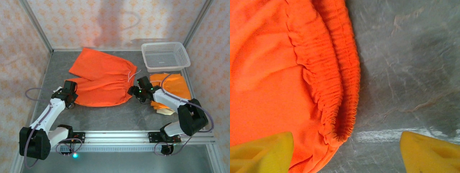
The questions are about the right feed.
> what depth is the gathered elastic waistband at (338, 90) at
4.9in.
> Calculate the end-effector-frame translation, excluding approach, that aligns the gripper with the gathered elastic waistband at (338, 90).
0.3in left; 0.6in up.
